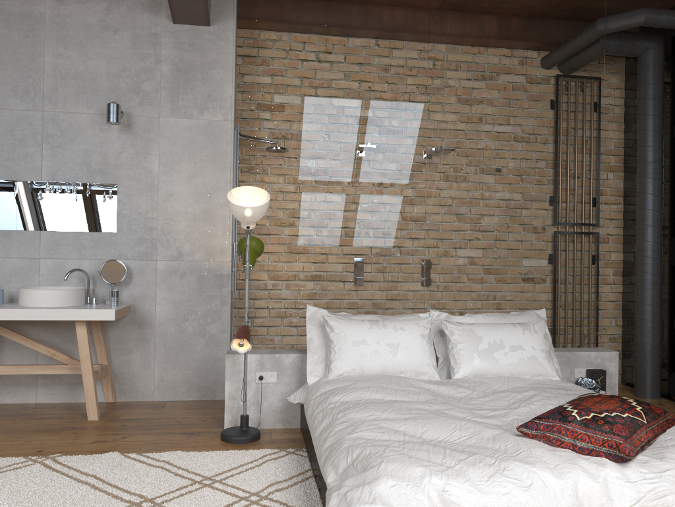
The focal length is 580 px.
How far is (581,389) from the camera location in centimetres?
348

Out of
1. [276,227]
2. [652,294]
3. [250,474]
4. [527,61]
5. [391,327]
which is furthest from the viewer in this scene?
[652,294]

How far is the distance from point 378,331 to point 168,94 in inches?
101

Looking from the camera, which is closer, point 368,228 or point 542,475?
point 542,475

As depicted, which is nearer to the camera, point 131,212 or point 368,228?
point 368,228

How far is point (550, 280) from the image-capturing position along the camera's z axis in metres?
4.42

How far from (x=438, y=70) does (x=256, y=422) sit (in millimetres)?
2813

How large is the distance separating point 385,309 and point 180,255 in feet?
5.54

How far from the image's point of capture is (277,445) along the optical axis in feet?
11.6

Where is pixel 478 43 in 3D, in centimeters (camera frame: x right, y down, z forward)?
(105, -156, 435)

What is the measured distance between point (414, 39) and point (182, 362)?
303cm

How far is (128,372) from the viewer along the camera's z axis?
4.56 metres

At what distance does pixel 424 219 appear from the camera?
14.0 feet

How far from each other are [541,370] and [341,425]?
1.62 meters

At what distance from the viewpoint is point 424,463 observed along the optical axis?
2.10m

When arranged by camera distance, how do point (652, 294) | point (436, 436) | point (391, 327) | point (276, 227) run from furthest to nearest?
point (652, 294) → point (276, 227) → point (391, 327) → point (436, 436)

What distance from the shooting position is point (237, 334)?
3.57m

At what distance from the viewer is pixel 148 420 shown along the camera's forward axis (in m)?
4.04

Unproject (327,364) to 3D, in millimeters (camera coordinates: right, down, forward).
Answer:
(-59, 680, 3598)

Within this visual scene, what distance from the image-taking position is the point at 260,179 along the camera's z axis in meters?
4.10

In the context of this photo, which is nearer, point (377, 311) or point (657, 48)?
point (377, 311)

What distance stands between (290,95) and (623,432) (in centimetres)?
298

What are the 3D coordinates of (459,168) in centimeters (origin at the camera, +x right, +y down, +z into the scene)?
(90, -63, 432)
